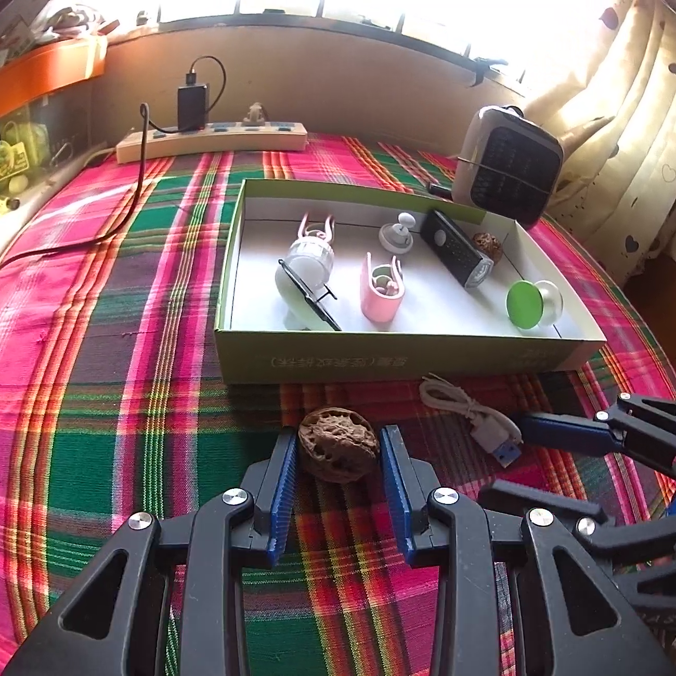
Which wording, closer to or farther from, turns 'the brown walnut is ___ the lens than the dark torch' into an incorrect statement? Answer: farther from
Suppose this photo were printed on window glass so it reads correctly from indoors. Seen from indoors, is the brown walnut to the left or right of the dark torch? Answer: left
In a vertically flipped version of this photo, is the dark torch on the left or right? Answer: right
After rotating the picture half a turn, is the power strip on the left or right of the brown walnut? Answer: right
In image coordinates where y increases downward, which object has the bigger y value: the dark torch or the power strip? Answer: the dark torch
For the white knob and the brown walnut to be equally far from the camera by moving only the white knob, should the white knob go toward the camera or away from the camera? Answer: toward the camera
